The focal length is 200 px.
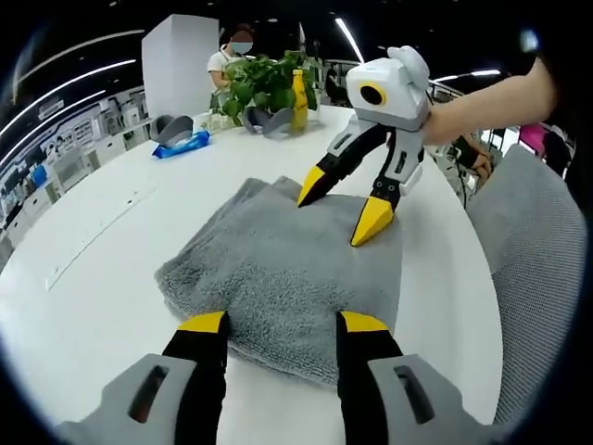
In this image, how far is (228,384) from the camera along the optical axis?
9.5 centimetres

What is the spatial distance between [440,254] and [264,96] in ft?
1.91

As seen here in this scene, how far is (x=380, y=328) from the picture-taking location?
0.279ft

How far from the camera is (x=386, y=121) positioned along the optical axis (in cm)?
16.3

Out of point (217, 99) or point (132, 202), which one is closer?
point (132, 202)

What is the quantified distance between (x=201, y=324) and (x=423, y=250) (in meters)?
0.23

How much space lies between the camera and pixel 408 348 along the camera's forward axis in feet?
0.35

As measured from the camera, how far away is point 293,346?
0.10m

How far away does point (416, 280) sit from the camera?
0.513ft

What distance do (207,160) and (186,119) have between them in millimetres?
174

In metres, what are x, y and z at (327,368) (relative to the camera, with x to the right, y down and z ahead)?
(0.022, 0.084, 0.091)

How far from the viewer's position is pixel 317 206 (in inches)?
8.41

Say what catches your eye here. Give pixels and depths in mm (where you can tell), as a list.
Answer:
- white table (102, 268)
- blue packet (181, 144): 449 mm
- potted plant (264, 83): 481 mm
- grey chair (537, 278)
- grey towel (287, 264): 145 mm
- yellow bottle (299, 100): 515 mm

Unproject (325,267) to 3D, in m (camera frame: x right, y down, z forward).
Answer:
(0.028, 0.032, 0.145)

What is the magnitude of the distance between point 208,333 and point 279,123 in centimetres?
51.4

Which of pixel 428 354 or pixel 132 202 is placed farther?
pixel 132 202

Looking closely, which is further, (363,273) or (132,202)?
(132,202)

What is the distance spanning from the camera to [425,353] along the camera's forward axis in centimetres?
10.1
